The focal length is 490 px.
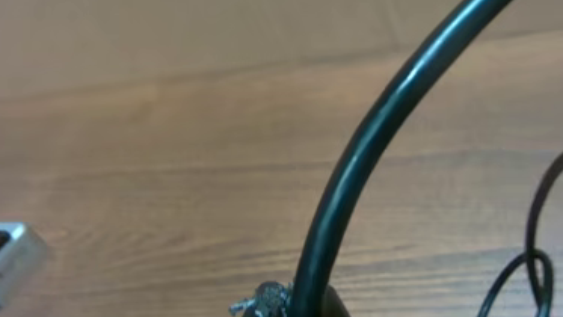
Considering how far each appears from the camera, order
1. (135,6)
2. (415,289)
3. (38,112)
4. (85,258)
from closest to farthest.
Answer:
(415,289) → (85,258) → (135,6) → (38,112)

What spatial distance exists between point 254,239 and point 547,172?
0.942 feet

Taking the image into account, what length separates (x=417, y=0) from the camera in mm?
527

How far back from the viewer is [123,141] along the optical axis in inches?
27.99

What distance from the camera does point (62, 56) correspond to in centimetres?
78.2

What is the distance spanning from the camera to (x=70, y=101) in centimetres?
84.2

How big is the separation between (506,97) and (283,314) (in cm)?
47.5

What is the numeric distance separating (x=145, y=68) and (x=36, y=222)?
264 mm

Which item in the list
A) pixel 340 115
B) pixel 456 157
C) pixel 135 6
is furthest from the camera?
pixel 135 6

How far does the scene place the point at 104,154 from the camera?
713 millimetres

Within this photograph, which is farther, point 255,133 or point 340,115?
point 255,133

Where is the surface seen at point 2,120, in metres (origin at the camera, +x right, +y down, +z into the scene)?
(-0.502, -0.071, 0.905)

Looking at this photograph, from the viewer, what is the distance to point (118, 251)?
58.8cm

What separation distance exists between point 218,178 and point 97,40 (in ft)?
1.022

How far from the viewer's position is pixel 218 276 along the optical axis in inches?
20.05

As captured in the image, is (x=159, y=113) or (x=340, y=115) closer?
(x=340, y=115)

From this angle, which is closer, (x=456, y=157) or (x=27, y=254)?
(x=27, y=254)

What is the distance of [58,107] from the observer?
0.845 m

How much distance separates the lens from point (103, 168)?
2.280ft

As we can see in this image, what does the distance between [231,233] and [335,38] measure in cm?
27.0

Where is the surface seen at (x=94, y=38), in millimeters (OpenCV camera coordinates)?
(-274, -177, 726)

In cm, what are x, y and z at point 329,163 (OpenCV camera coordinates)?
(5.3, 0.5, 53.2)

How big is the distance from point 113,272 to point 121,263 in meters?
0.012
